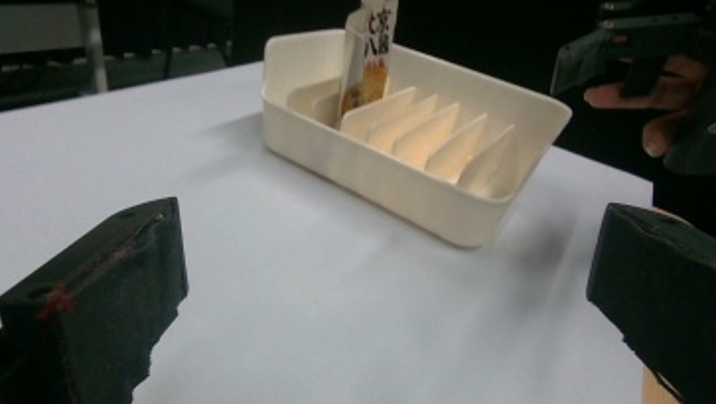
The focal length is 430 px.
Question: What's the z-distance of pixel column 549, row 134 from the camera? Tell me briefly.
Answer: 36.0 cm.

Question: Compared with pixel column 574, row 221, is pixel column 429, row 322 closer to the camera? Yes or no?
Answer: yes

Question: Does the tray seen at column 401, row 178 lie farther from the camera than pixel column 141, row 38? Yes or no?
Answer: no

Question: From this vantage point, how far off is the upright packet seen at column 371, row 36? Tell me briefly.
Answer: I'd estimate 33.0 cm.

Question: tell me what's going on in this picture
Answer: a cream container with slots sits on a white tabletop, with a packet standing up in it. dark gripper jaws frame the view on both sides, and another gripper with someone's fingers shows at the upper right. the background is mostly dark.

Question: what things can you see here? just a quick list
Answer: divided tray, packet, white table, grippers, a hand

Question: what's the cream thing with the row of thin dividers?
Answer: it's a plastic organizer tray with slots.

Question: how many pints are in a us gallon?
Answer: 8 pints

